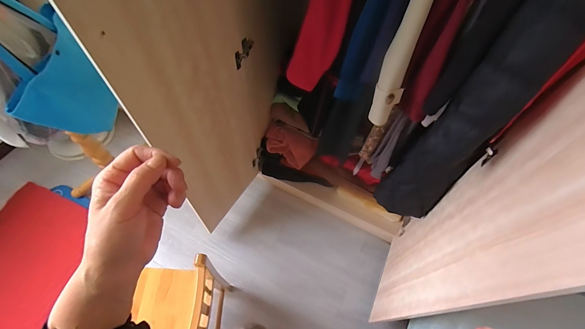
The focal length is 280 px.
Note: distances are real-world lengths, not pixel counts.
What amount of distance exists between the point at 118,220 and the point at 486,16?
64.0 centimetres

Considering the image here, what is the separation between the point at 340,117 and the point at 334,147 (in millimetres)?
179

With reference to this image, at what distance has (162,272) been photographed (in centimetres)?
100.4

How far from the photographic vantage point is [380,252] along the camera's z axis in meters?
1.300

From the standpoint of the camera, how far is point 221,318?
111.1cm

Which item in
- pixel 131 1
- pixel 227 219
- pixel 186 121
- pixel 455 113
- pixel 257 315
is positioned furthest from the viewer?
pixel 227 219

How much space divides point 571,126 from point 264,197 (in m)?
1.162

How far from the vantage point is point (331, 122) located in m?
1.009

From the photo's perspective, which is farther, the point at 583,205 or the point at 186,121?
the point at 186,121

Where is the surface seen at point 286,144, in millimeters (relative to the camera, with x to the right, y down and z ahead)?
(-28, -95, 1319)

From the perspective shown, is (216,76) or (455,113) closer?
(455,113)

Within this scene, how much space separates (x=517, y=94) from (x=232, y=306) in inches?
46.24

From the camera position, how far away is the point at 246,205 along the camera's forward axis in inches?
55.70

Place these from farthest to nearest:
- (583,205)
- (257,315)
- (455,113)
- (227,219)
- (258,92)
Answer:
(227,219) > (257,315) > (258,92) > (455,113) > (583,205)

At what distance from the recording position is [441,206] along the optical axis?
0.889m

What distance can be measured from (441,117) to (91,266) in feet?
2.175

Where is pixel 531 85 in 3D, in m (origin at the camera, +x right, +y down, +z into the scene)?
(0.414, -0.136, 0.491)

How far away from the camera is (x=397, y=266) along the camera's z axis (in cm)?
105.3

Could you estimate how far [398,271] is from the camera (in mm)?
1025

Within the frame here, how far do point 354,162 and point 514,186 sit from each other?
2.453 feet

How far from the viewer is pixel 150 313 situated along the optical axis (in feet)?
3.084

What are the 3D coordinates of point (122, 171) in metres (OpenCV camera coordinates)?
(-0.166, 0.007, 0.277)

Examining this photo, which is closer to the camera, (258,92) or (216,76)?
(216,76)
